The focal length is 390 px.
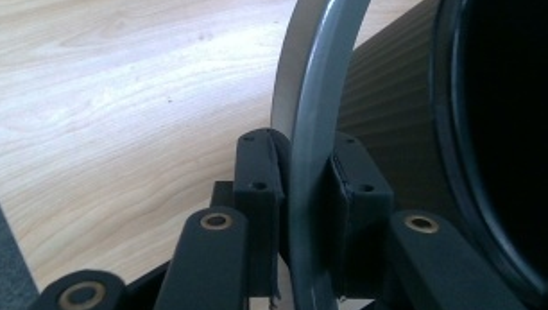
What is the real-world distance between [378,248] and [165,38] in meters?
0.383

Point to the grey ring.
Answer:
(312,156)

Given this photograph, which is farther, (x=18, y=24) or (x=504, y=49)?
(x=18, y=24)

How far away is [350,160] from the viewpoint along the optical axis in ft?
0.299

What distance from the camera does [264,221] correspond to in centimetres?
8.0

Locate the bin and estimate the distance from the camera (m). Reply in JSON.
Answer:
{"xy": [511, 113], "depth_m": 0.343}

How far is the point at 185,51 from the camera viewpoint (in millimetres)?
416

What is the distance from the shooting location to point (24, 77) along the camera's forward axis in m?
0.363

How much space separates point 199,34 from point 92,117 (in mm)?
143

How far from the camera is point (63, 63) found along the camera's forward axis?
37.5 centimetres

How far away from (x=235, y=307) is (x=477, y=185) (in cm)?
20.2

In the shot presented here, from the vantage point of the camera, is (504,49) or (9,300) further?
(9,300)

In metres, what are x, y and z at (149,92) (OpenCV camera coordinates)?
(-0.130, -0.066, 0.401)

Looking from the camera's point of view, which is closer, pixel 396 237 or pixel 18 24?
pixel 396 237

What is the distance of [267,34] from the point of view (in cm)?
44.8

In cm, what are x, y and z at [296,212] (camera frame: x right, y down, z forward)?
(0.5, 1.3, 9.0)

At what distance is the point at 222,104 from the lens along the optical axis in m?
0.426

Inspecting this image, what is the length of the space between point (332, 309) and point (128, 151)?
344 millimetres

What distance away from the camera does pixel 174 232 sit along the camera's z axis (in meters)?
0.403
